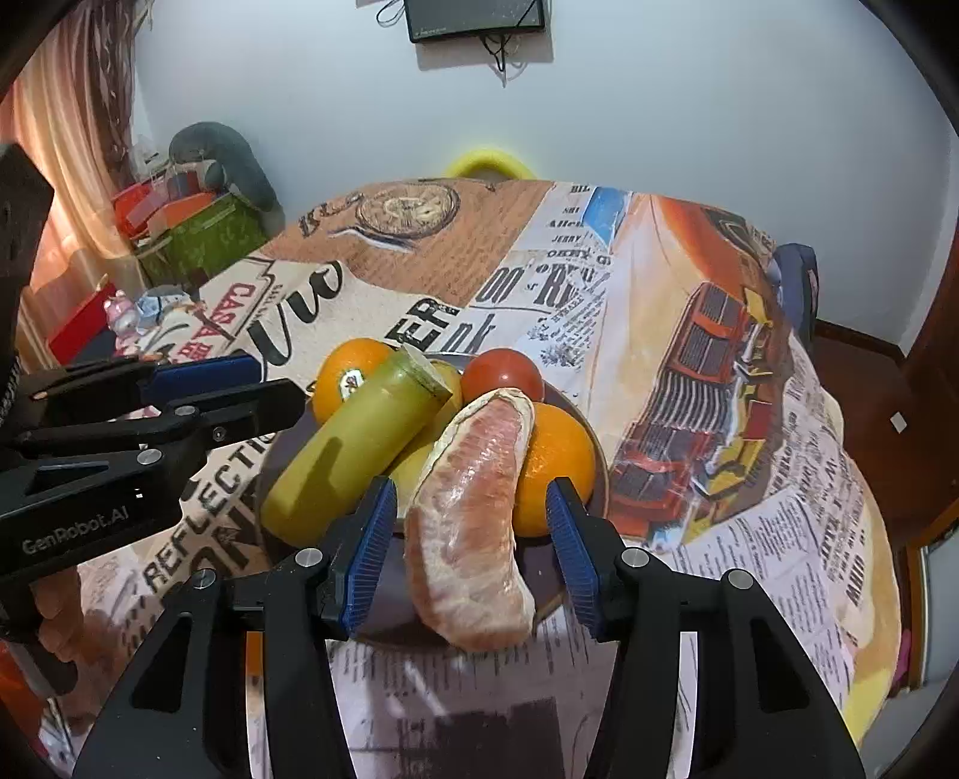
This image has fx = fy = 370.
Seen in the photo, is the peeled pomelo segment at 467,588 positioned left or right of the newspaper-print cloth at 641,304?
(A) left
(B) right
(A) left
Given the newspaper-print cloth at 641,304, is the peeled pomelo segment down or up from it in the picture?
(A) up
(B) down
(B) down
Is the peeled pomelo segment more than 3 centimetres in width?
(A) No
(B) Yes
(B) Yes
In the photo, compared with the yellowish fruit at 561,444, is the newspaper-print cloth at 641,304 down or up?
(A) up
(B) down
(A) up
